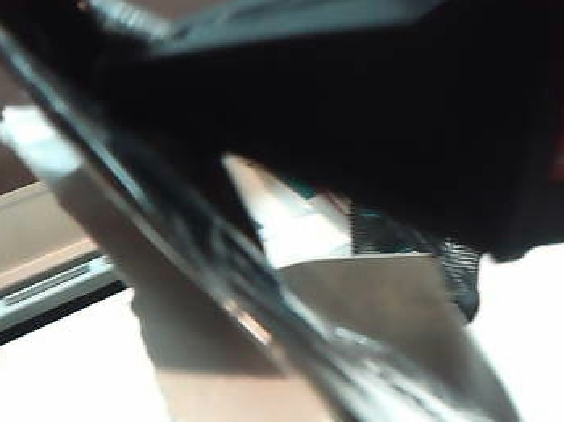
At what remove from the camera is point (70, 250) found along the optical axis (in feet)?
1.857

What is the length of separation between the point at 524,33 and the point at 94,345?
0.399 m

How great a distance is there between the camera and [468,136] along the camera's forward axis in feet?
0.436

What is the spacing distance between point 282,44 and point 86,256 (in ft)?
1.511

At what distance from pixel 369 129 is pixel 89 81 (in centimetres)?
5.3

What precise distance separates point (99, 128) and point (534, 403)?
335 millimetres

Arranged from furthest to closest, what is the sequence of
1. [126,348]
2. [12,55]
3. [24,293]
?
[24,293] → [126,348] → [12,55]

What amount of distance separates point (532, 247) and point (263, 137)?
0.054 meters

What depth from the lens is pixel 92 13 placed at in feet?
0.448

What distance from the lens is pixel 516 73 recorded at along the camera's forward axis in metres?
0.126

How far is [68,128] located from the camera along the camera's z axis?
0.132 metres

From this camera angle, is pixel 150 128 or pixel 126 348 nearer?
pixel 150 128

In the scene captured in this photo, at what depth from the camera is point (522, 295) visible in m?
0.472

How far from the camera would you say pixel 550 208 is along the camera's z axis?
131 mm

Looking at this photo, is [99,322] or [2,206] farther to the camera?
[2,206]

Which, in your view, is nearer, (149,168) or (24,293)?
(149,168)

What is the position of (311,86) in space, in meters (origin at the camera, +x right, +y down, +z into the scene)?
(0.005, -0.023, 0.133)

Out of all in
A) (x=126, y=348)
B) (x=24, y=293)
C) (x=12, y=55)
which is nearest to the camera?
(x=12, y=55)

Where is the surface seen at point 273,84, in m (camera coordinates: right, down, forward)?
(-0.002, -0.023, 0.135)

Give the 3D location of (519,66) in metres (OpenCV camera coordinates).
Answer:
(0.040, -0.024, 0.125)

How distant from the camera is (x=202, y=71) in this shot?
13.5 cm

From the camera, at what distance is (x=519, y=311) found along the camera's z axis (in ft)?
1.512
